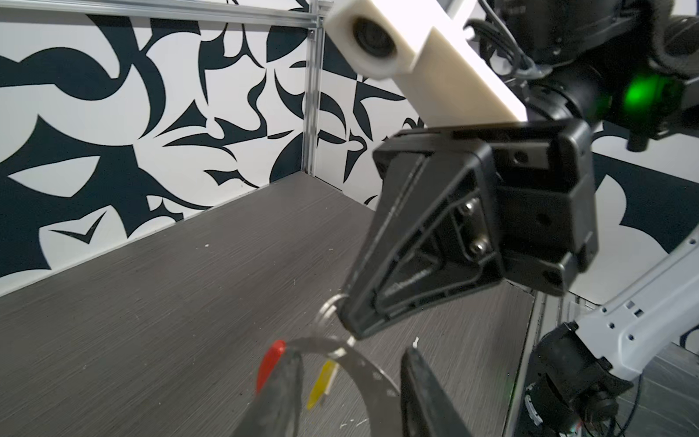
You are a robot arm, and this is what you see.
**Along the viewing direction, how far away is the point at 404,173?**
~14.0 centimetres

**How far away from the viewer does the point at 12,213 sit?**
~47.7 centimetres

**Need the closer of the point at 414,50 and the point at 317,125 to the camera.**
The point at 414,50

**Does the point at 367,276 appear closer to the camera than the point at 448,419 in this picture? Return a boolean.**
False

